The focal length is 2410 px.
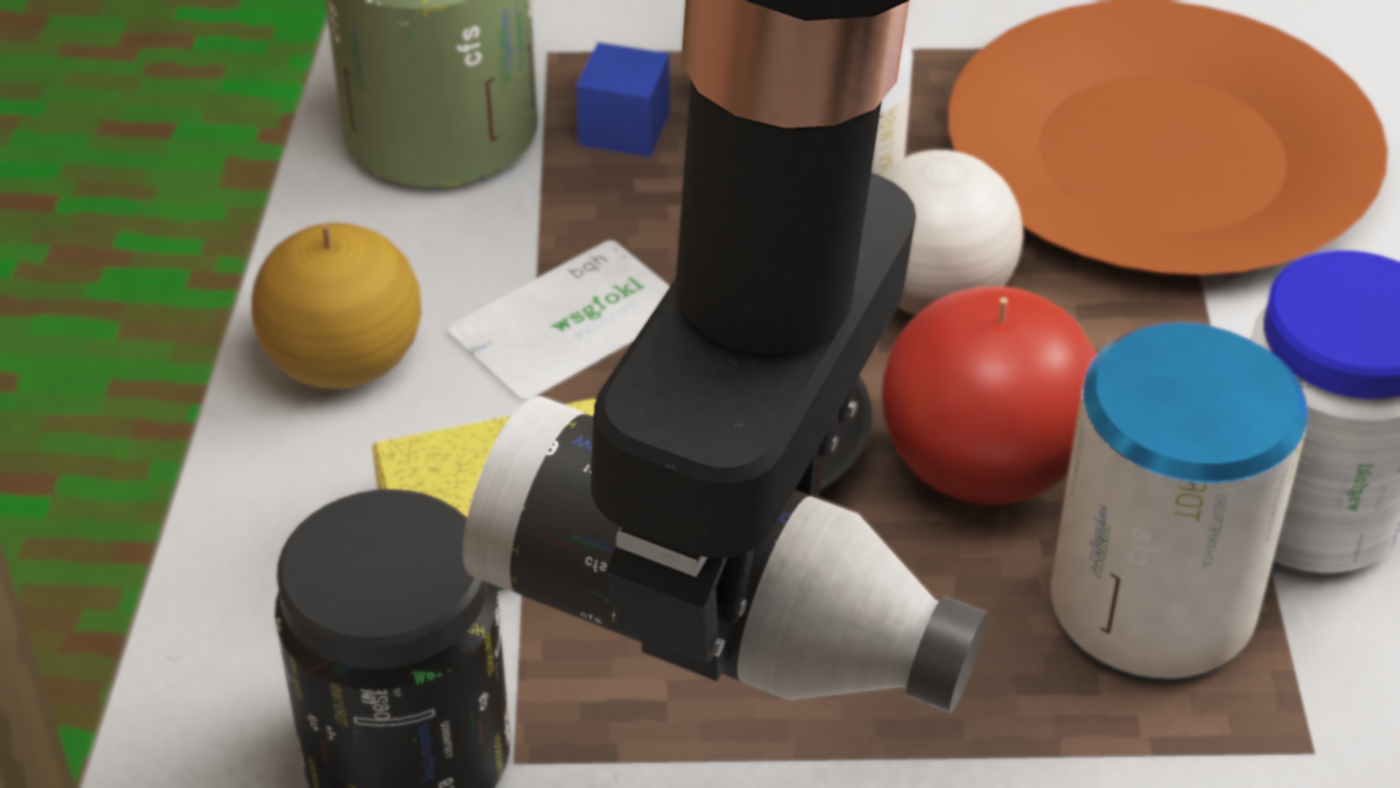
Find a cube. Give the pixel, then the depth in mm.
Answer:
(623, 99), 1035 mm

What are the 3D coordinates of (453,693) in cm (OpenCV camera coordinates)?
(-7.7, 9.4, 75.6)

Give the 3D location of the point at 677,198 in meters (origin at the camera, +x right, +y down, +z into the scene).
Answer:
(-0.010, -0.084, 1.034)

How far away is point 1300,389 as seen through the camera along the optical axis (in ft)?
2.62

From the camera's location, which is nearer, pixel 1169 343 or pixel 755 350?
pixel 755 350

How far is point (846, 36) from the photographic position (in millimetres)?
519

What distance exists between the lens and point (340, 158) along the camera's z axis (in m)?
1.05

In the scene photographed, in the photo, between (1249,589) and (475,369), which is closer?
(1249,589)

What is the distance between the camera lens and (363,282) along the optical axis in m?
0.91

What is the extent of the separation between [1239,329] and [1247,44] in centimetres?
17.5

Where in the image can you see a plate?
(1171,135)

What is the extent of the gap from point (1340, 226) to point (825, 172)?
0.50m

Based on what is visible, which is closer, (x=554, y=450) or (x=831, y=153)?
(x=831, y=153)

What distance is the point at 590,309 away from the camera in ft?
3.23

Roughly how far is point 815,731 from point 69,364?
149.9cm

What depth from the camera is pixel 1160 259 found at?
98.4 centimetres

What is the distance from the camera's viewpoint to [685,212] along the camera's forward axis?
57.9 centimetres

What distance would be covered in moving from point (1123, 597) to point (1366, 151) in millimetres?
307

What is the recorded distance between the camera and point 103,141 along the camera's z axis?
2420mm
